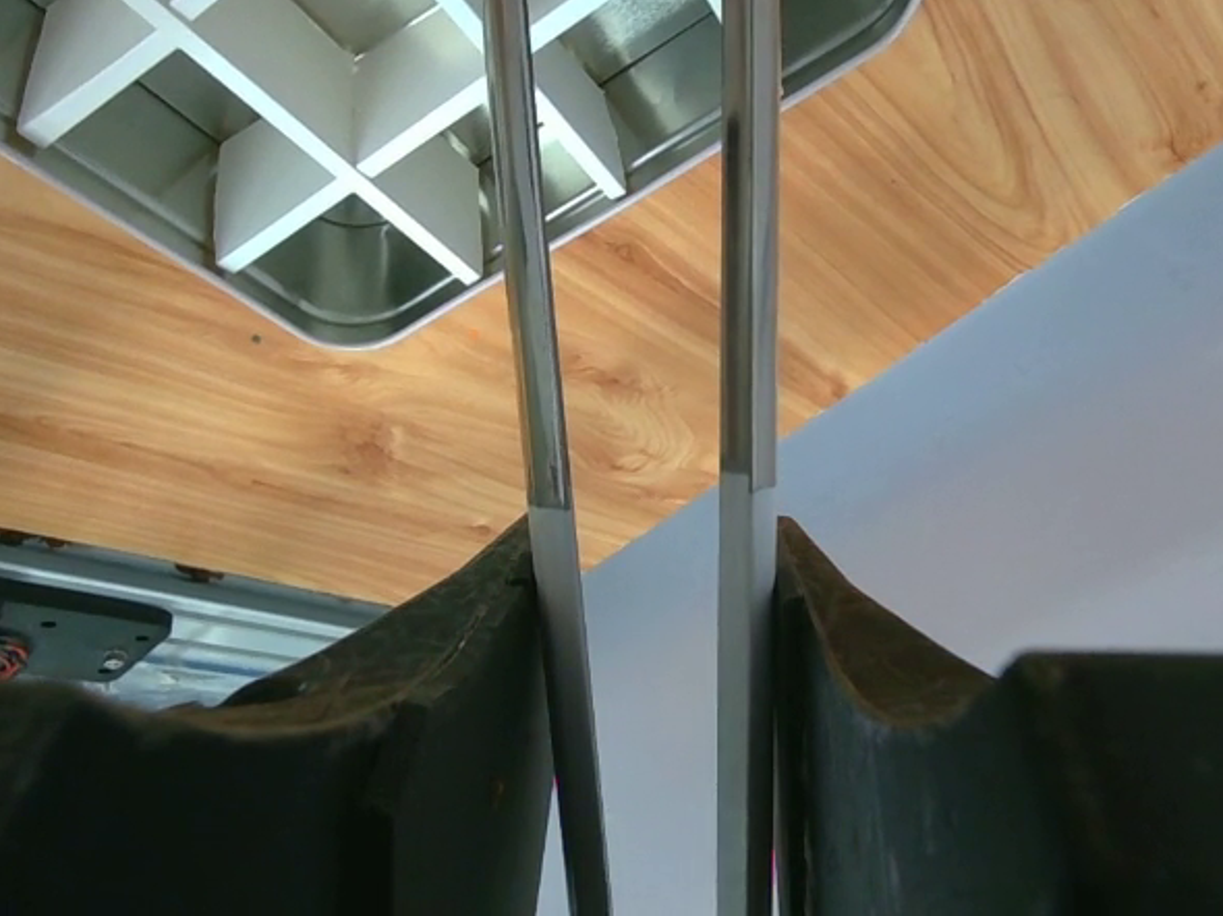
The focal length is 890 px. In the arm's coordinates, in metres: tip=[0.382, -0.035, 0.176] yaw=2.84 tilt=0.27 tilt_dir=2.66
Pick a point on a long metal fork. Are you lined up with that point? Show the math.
Long metal fork: at (583, 776)
Where the gripper would land: (562, 151)
Gap right in the picture ≈ -0.020 m, after correcting for the viewing angle (in raw pixels, the point is right of the landing spot)
Gap up in the picture ≈ 0.011 m, after correcting for the viewing angle (in raw pixels, the point is below the landing spot)
Picture right, in the arm's axes = (cos(yaw), sin(yaw)) = (cos(2.84), sin(2.84)) = (-0.955, 0.297)
Picture up, in the arm's axes = (-sin(yaw), cos(yaw)) = (-0.297, -0.955)
Move = gap right × picture right + gap up × picture up = -0.020 × (-0.955, 0.297) + 0.011 × (-0.297, -0.955) = (0.016, -0.016) m
New position = tip + move = (0.382, -0.035) + (0.016, -0.016) = (0.398, -0.051) m
Length of the move = √(0.016² + (-0.016)²) = 0.023 m
Lined up (within 0.02 m)? 0.023 ≥ 0.02, so no
